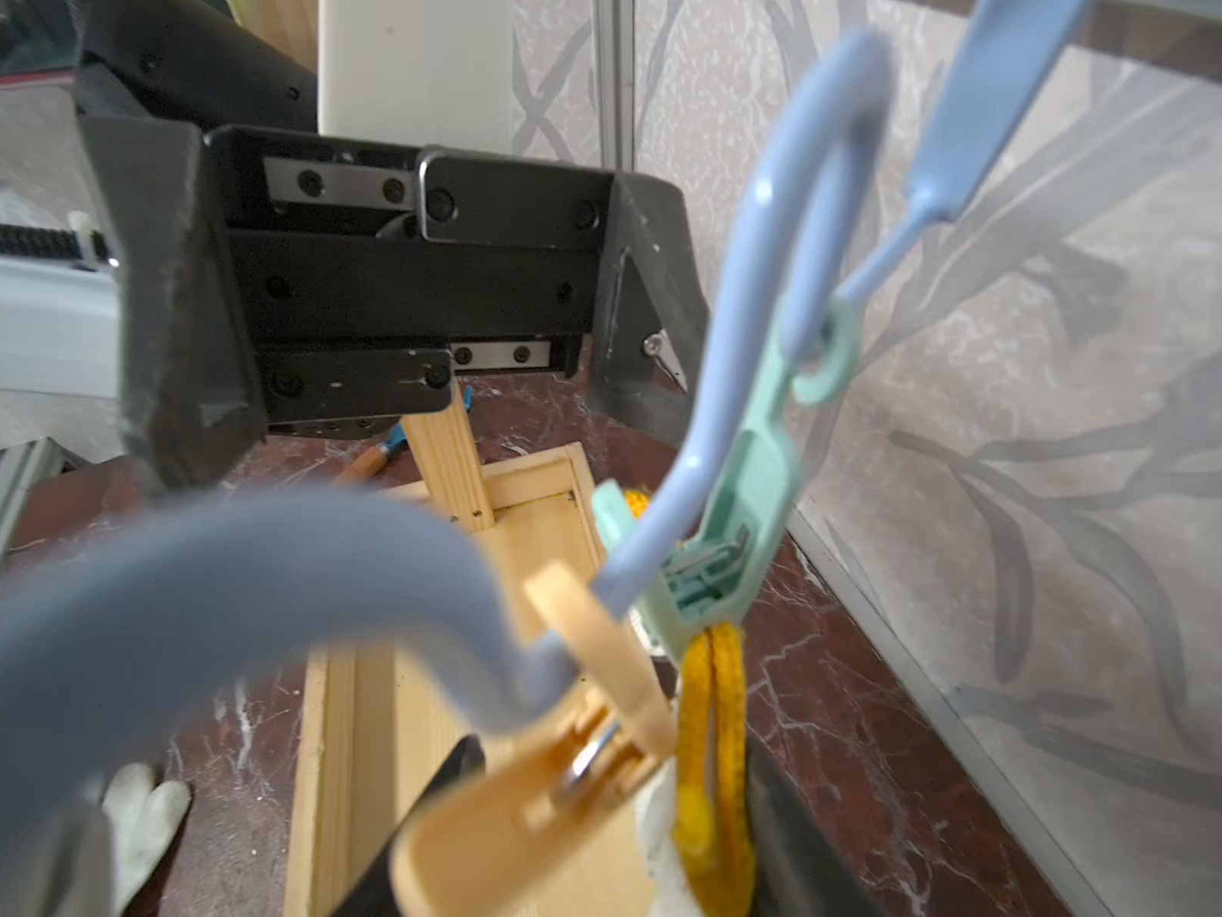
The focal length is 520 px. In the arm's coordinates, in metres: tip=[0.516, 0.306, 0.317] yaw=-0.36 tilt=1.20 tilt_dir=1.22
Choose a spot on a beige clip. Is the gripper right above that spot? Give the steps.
Beige clip: pixel (500, 829)
Going straight down, the gripper lands at: (623, 900)
Error right in the image ≈ -0.013 m
Error up in the image ≈ -0.014 m, after correcting for the viewing angle (in raw pixels, the point is above the landing spot)
Image right, in the arm's axes = (cos(yaw), sin(yaw)) = (cos(-0.36), sin(-0.36)) = (0.936, -0.352)
Image up, in the arm's axes = (-sin(yaw), cos(yaw)) = (0.352, 0.936)
Move = error right × image right + error up × image up = -0.013 × (0.936, -0.352) + (-0.014) × (0.352, 0.936) = (-0.017, -0.009) m
Goal = tip + move = (0.516, 0.306) + (-0.017, -0.009) = (0.499, 0.297) m
Length of the move = √((-0.017)² + (-0.009)²) = 0.019 m
Lined up (within 0.02 m)? 0.019 < 0.02, so yes
